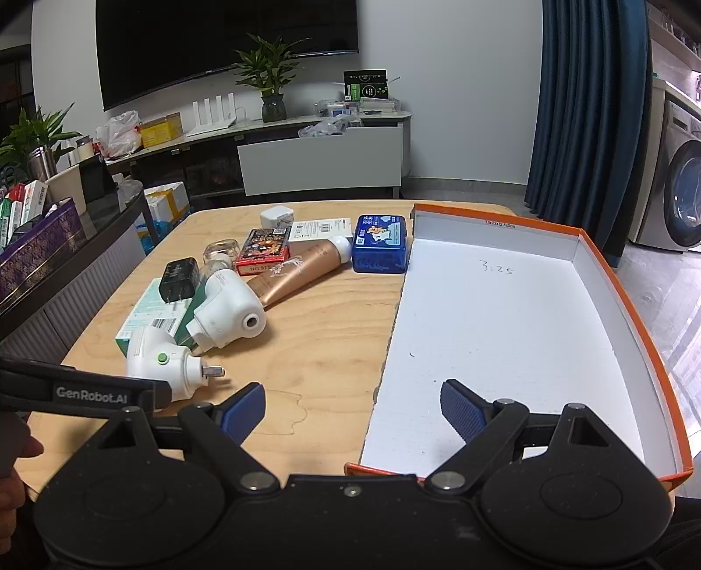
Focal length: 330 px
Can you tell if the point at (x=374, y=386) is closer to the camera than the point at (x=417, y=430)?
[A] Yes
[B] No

[B] No

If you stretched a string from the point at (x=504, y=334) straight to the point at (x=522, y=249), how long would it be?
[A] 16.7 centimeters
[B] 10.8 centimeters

[A] 16.7 centimeters

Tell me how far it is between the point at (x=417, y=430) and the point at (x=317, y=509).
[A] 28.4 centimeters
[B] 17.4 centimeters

[B] 17.4 centimeters

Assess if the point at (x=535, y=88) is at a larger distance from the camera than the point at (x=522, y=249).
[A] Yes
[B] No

[A] Yes

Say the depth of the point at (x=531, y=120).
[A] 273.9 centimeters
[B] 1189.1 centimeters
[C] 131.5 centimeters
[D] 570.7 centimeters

[C] 131.5 centimeters

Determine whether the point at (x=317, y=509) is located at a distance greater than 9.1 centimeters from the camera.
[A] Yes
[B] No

[B] No

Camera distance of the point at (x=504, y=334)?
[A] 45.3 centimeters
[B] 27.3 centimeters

[B] 27.3 centimeters

